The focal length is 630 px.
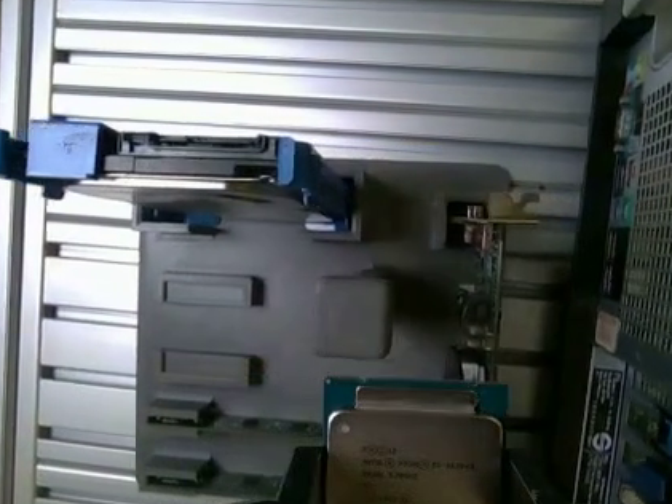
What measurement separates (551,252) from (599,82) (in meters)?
0.10

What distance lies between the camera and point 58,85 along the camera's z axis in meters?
0.40

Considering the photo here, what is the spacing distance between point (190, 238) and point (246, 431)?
118 mm

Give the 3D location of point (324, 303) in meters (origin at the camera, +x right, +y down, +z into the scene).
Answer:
(-0.004, 0.019, 0.227)

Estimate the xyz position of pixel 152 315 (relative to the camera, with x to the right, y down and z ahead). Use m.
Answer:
(-0.110, 0.038, 0.381)

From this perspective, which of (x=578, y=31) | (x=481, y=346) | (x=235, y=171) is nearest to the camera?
(x=235, y=171)

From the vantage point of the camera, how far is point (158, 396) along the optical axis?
0.38 metres

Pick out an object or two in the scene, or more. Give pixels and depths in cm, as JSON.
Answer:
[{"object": "grey fixture", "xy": [238, 377], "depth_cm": 36.4}]

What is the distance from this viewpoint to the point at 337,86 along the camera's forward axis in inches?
14.58

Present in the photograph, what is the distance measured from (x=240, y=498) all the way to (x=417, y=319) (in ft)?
0.48

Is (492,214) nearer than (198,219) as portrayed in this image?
Yes

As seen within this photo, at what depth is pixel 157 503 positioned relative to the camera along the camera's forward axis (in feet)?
1.26

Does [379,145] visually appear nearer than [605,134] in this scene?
No

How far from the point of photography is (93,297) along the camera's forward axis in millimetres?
393

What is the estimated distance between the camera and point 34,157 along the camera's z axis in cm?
22.6

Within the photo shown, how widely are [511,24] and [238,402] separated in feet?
0.88

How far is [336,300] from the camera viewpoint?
22.6 cm

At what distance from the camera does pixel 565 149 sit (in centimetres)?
35.1
